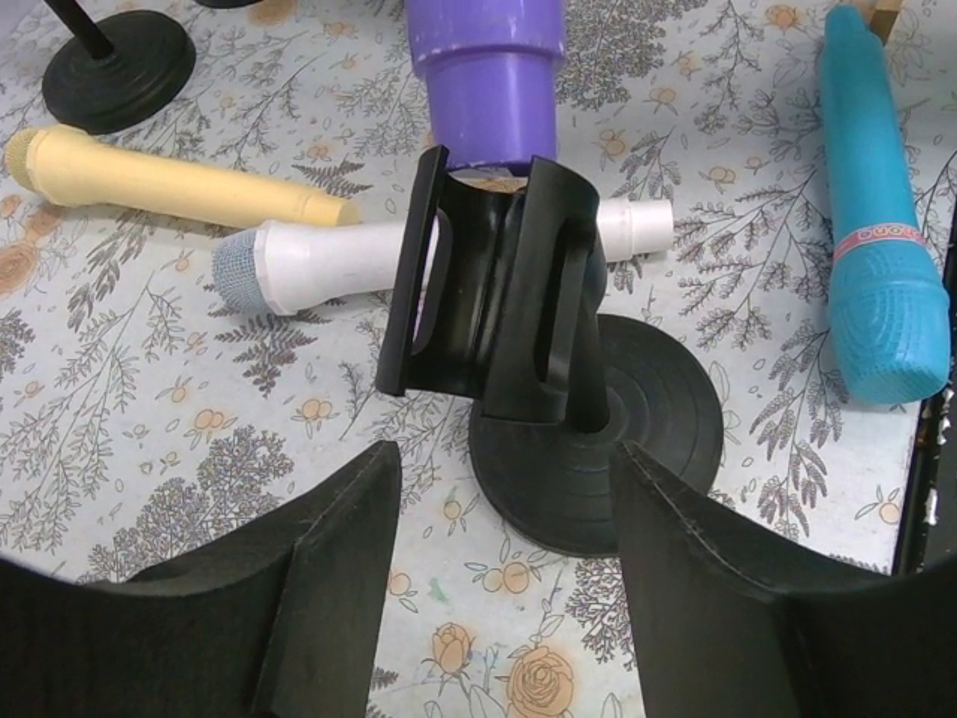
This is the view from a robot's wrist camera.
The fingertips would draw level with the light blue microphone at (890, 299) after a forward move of 10.1 centimetres.
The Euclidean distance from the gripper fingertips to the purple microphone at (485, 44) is 8.4 centimetres.
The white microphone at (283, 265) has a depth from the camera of 31.7 centimetres.
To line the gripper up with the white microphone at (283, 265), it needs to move 11.4 centimetres left.
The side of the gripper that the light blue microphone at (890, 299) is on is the right.
